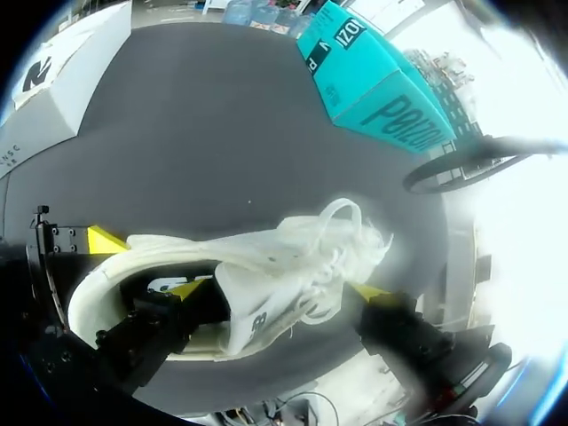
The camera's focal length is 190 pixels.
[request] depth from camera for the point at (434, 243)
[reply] 40.9 cm
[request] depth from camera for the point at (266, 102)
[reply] 23.9 cm
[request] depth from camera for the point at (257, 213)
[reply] 20.5 cm
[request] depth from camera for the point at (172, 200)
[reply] 16.9 cm
